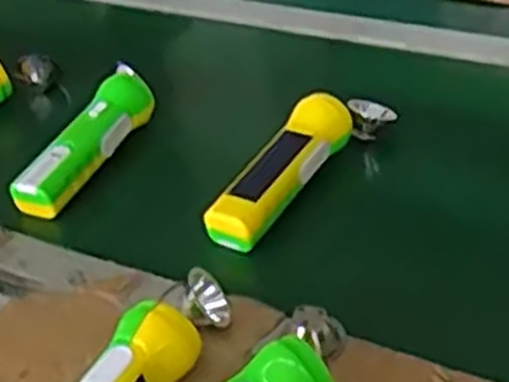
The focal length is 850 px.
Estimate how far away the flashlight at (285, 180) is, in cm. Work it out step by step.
Opposite edges: (209, 239), (366, 99)
True size ≈ 17.6 cm
Size in pixels = sqrt((366 - 209)^2 + (239 - 99)^2) = 210 px
Depth = focal length * true size / size in pixels = 850 * 17.6 / 210 = 71.2 cm
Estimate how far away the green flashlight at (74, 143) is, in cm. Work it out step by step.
Opposite edges: (145, 80), (21, 212)
True size ≈ 16.3 cm
Size in pixels = sqrt((145 - 21)^2 + (212 - 80)^2) = 181 px
Depth = focal length * true size / size in pixels = 850 * 16.3 / 181 = 76.5 cm
